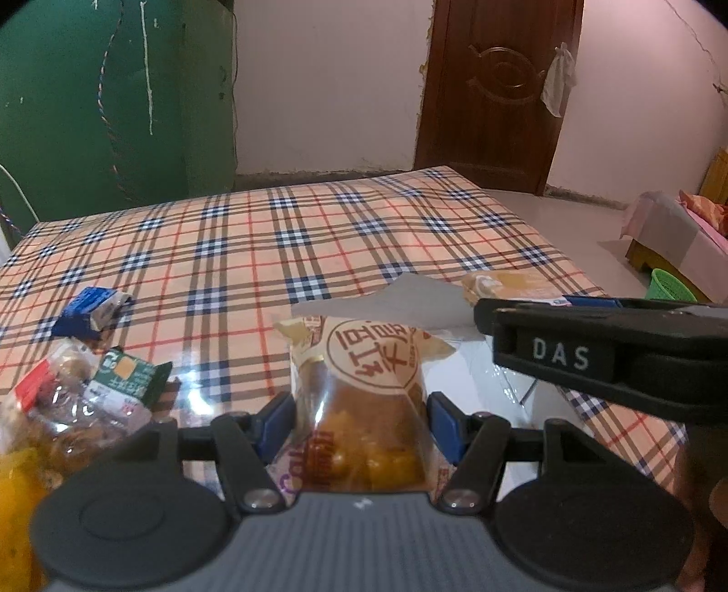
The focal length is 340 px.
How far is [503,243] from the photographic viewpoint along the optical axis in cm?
42.1

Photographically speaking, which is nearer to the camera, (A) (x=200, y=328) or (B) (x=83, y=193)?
(A) (x=200, y=328)

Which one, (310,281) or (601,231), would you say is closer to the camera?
(310,281)

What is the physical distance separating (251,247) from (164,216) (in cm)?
18.0

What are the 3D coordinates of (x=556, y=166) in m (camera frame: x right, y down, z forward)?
(1.214, -0.946, 1.720)

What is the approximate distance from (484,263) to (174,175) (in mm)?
622

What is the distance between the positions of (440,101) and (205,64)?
1133 mm

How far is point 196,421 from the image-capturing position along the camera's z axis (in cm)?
20.5

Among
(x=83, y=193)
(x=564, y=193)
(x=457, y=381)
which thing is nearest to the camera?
(x=457, y=381)

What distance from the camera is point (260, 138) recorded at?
1.279 meters

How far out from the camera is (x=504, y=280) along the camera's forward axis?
17.1cm

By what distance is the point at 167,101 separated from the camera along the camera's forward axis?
48.2 cm

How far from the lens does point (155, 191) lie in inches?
22.97

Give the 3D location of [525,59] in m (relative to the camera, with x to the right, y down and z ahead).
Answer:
(0.843, -1.336, 1.218)

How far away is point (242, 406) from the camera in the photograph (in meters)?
0.220

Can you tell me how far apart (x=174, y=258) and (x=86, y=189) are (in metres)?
0.470

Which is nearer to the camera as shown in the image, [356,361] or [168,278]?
[356,361]

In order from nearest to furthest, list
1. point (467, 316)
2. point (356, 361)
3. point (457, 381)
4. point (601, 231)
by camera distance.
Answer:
point (356, 361), point (457, 381), point (467, 316), point (601, 231)

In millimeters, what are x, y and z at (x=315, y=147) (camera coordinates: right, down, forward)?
(-210, -768, 1383)

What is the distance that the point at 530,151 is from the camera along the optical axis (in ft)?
5.305

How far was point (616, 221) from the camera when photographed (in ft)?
6.027

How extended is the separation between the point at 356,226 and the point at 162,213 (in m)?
0.298

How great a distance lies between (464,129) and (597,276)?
37.79 inches
